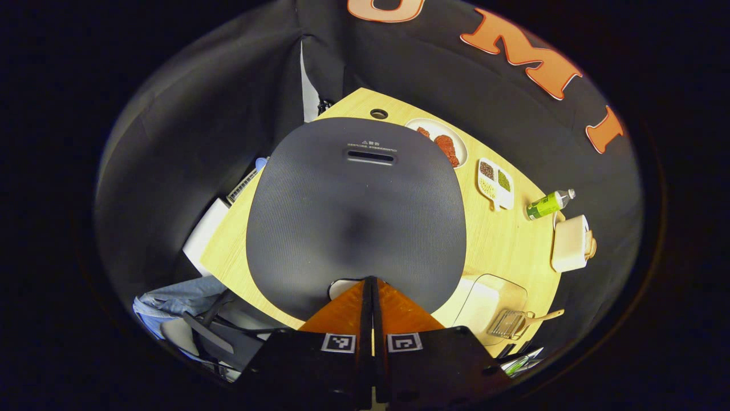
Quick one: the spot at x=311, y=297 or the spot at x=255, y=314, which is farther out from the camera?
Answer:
The spot at x=255, y=314
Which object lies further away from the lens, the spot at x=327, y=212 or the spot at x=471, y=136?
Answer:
The spot at x=471, y=136
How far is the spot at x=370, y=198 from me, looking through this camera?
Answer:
6.5 inches
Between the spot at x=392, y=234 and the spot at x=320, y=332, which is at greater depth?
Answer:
The spot at x=392, y=234
